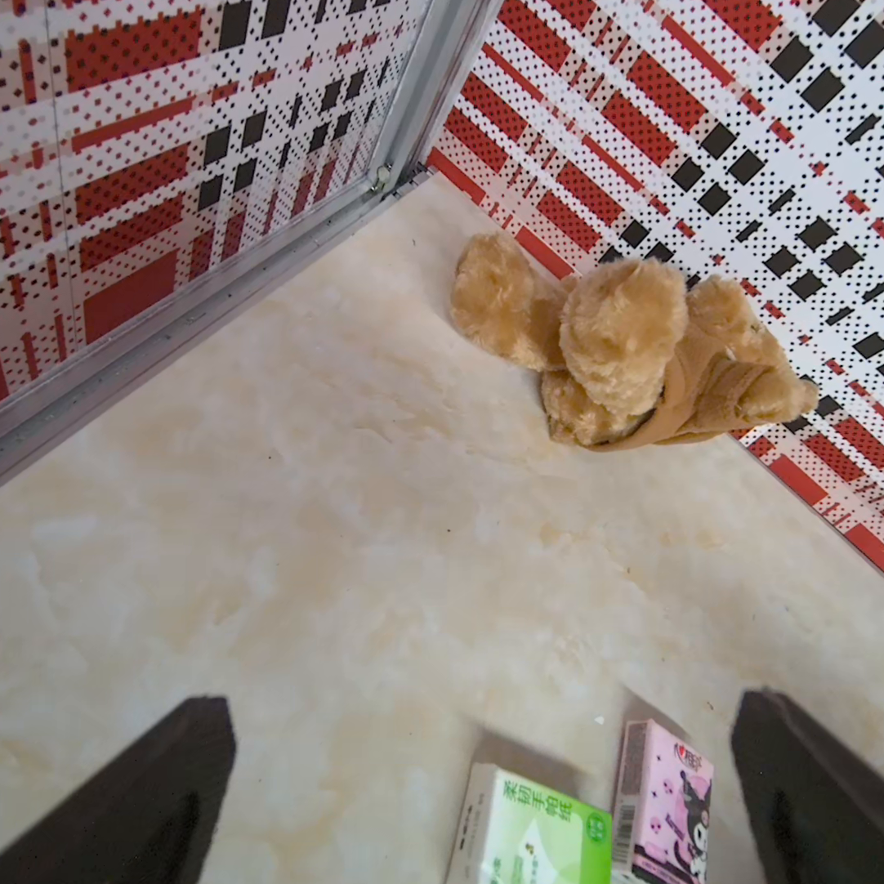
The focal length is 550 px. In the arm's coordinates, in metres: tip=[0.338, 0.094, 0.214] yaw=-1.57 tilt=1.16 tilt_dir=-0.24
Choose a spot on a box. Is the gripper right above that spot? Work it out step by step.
Box: at (530, 854)
Spot straight below the gripper: (251, 791)
Offset right in the image ≈ 0.126 m
Offset up in the image ≈ -0.022 m
Image right, in the arm's axes = (cos(yaw), sin(yaw)) = (cos(-1.57), sin(-1.57)) = (0.001, -1.000)
Image up, in the arm's axes = (-sin(yaw), cos(yaw)) = (1.000, 0.001)
Move = offset right × image right + offset up × image up = 0.126 × (0.001, -1.000) + (-0.022) × (1.000, 0.001) = (-0.022, -0.126) m
Target = tip + move = (0.338, 0.094) + (-0.022, -0.126) = (0.316, -0.032) m
Distance to move = √((-0.022)² + (-0.126)²) = 0.128 m
Lined up (within 0.02 m)? 0.128 ≥ 0.02, so no
